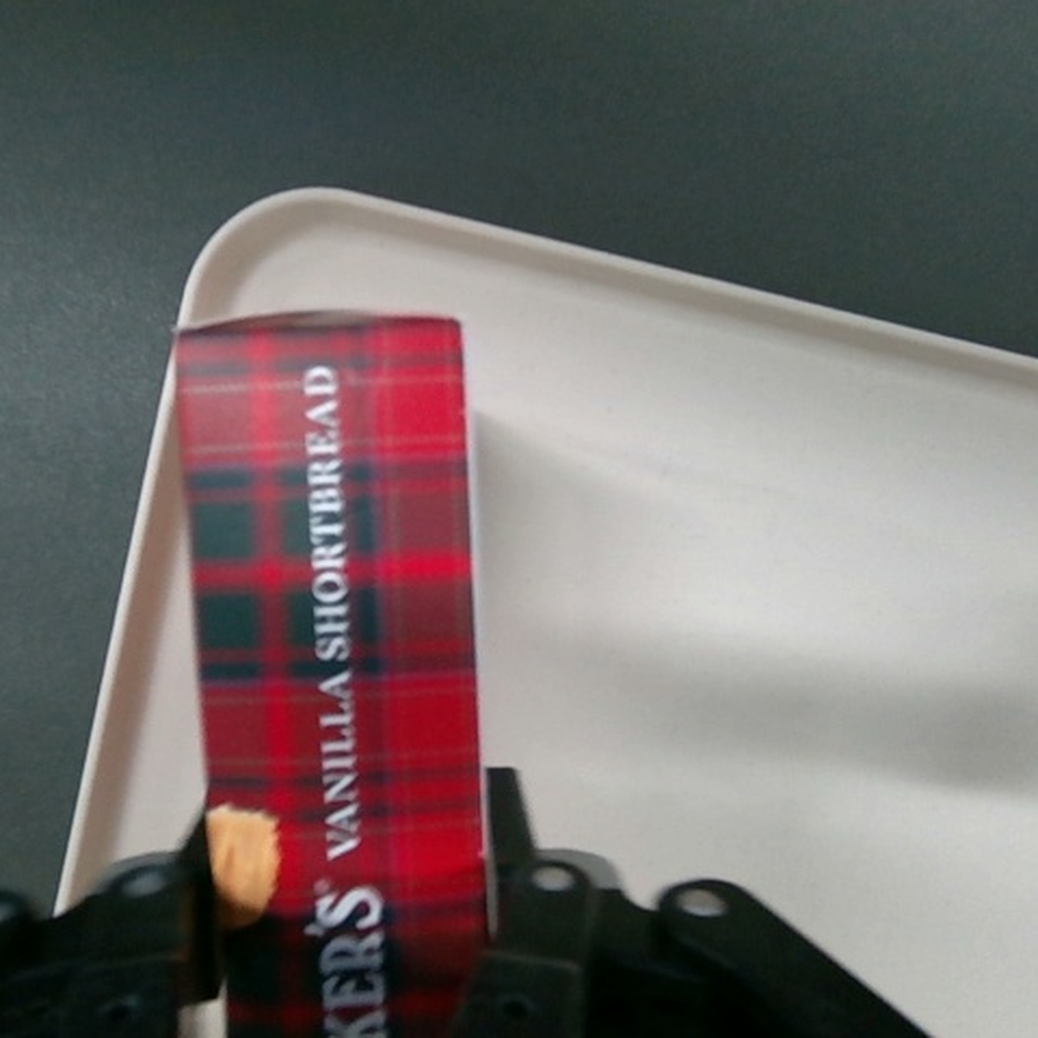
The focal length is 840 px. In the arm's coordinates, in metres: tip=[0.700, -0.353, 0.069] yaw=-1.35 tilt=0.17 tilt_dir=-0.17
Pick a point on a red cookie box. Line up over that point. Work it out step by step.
Red cookie box: pixel (334, 649)
Where the gripper would land: (361, 798)
Offset right in the image ~ -0.003 m
Offset up in the image ~ 0.037 m
Image right, in the arm's axes = (cos(yaw), sin(yaw)) = (cos(-1.35), sin(-1.35)) = (0.219, -0.976)
Image up, in the arm's axes = (-sin(yaw), cos(yaw)) = (0.976, 0.219)
Move = offset right * image right + offset up * image up = -0.003 * (0.219, -0.976) + 0.037 * (0.976, 0.219) = (0.035, 0.011) m
New position = tip + move = (0.700, -0.353) + (0.035, 0.011) = (0.735, -0.342) m
Length of the move = sqrt(0.035**2 + 0.011**2) = 0.037 m
Lined up before moving (within 0.02 m)? 0.037 >= 0.02, so no
